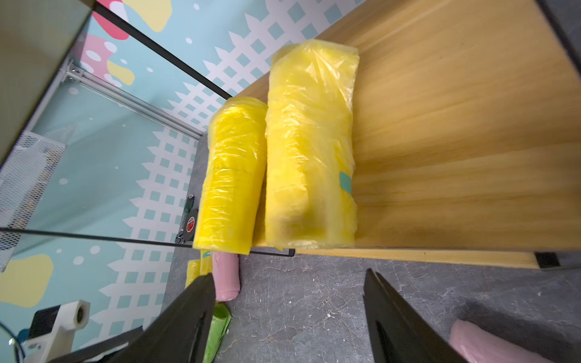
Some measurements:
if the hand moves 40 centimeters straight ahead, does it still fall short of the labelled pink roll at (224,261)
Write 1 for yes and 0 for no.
0
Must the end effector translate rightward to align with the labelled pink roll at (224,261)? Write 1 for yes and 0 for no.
0
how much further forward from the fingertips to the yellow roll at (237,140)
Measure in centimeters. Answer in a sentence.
The axial distance from the jaws to the yellow roll at (237,140) is 10.6 centimeters.
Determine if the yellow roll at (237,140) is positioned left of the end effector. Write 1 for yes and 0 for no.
1
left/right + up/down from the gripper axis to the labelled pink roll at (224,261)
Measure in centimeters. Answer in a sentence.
To line the gripper up with the labelled pink roll at (224,261) in its own frame, it should move 12.8 centimeters to the left and 24.5 centimeters down.
